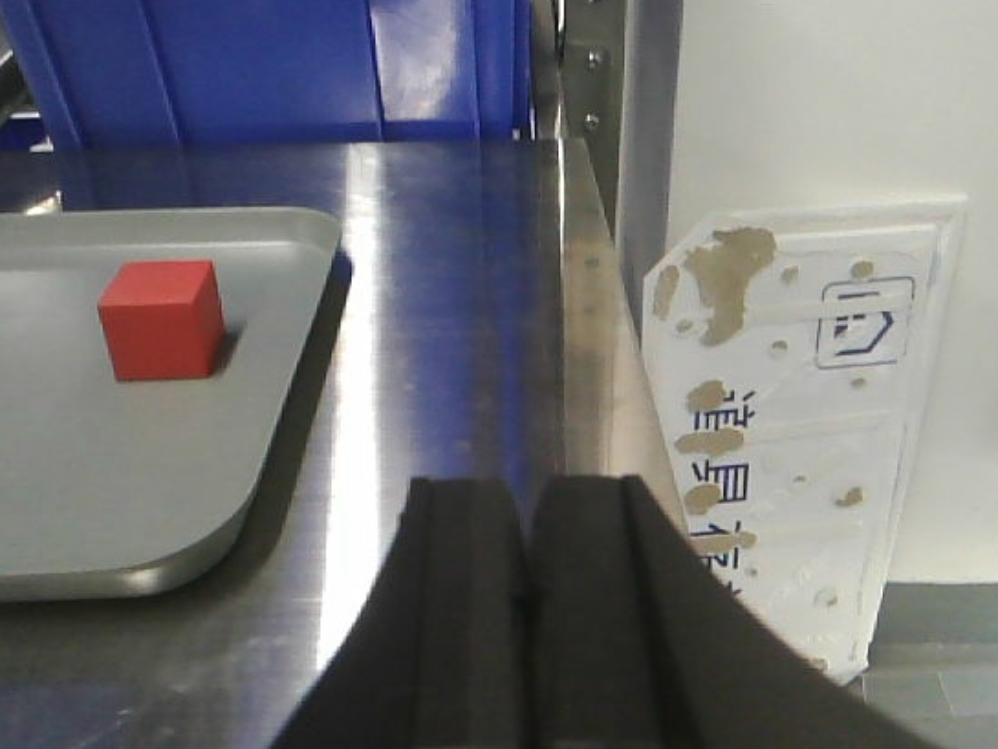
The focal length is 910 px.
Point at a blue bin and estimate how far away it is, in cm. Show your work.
Location: (178, 13)
Opposite edges: (0, 16), (528, 16)
Span in pixels = 528 - 0 = 528 px
True span ~ 32.6 cm
Distance = focal length * true span / span in pixels = 910 * 32.6 / 528 = 56.2 cm
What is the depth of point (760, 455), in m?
0.965
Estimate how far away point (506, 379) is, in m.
0.361
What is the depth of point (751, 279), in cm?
87.6
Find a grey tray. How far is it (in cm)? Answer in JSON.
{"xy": [88, 484], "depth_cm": 30.6}
